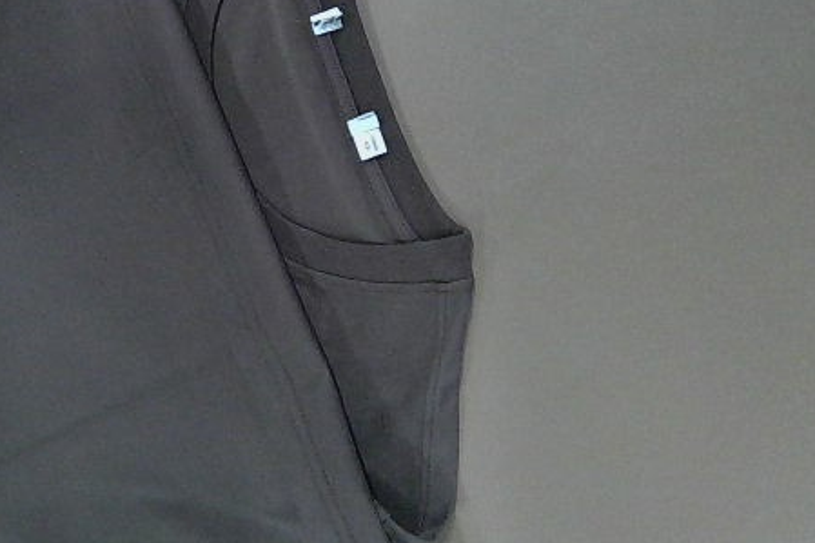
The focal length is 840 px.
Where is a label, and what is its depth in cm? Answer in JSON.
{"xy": [365, 128], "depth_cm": 36.2}
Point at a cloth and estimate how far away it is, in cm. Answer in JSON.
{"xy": [142, 309], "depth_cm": 40.5}
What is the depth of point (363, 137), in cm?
36.2
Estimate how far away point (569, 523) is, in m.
0.337
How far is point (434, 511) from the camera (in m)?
0.355
